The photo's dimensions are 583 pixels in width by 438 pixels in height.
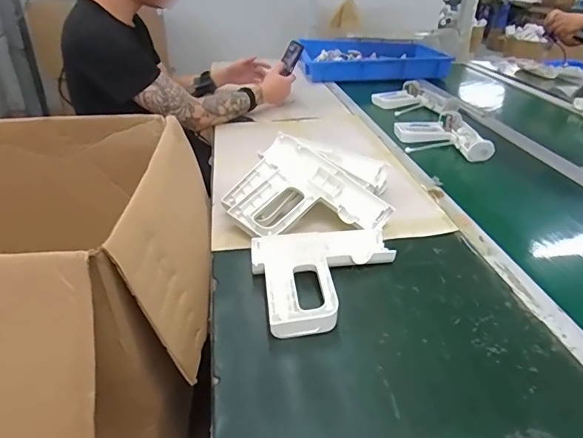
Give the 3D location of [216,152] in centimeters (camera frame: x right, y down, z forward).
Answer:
(-17.9, -15.9, 104.6)

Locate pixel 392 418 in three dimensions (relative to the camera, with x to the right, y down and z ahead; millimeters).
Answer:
(98, 193, 426)

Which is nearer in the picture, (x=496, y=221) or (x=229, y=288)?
(x=229, y=288)

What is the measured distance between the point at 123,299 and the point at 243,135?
0.77 metres

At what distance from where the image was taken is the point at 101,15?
3.875 ft

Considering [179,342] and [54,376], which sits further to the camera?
[179,342]

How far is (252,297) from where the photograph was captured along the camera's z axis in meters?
0.58

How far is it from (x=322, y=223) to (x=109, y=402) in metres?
0.39

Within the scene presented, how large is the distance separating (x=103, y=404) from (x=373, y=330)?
32.3cm

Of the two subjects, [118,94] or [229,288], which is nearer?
[229,288]

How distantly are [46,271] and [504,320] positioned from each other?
517mm

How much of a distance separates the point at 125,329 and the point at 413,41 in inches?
74.30

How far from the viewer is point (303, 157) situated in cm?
76.6

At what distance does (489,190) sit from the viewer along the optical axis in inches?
39.70

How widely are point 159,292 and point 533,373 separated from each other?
42.0 centimetres

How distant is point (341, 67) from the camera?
1685 millimetres

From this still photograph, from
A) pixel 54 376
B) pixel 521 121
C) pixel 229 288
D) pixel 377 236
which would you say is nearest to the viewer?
pixel 54 376

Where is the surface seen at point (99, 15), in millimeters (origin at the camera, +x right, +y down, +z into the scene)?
(-515, -547, 1180)

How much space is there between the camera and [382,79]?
5.506ft

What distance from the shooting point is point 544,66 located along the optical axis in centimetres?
187.2

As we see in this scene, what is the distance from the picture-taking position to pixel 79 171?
0.82m

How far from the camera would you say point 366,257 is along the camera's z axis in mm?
638

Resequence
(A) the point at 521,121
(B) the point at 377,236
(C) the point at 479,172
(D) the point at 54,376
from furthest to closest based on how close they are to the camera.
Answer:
(A) the point at 521,121 → (C) the point at 479,172 → (B) the point at 377,236 → (D) the point at 54,376
